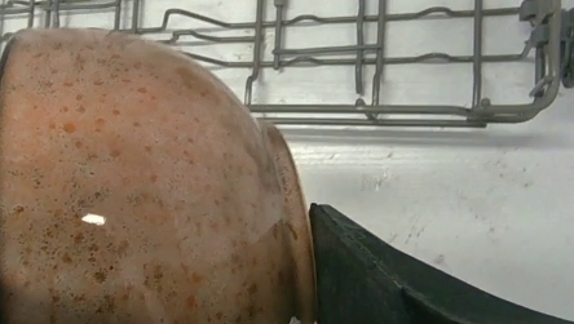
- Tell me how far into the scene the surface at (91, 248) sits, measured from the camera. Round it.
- 9 centimeters
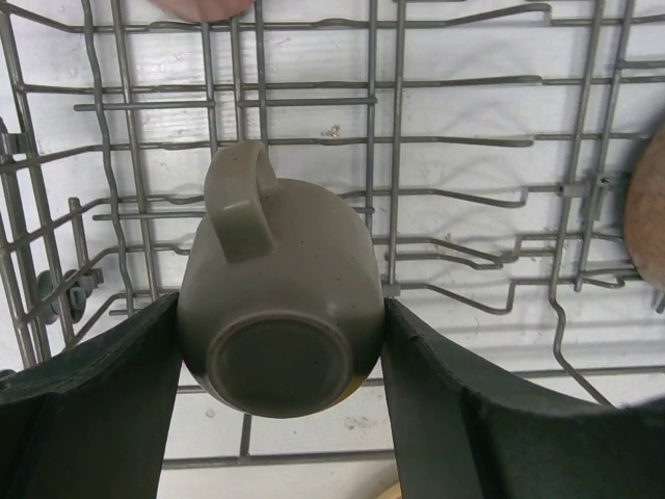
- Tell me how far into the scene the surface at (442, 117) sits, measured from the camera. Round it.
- 25 centimeters
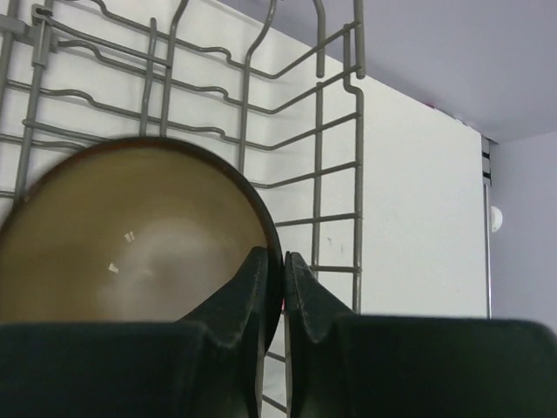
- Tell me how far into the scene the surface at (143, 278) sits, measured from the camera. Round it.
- 17 centimeters
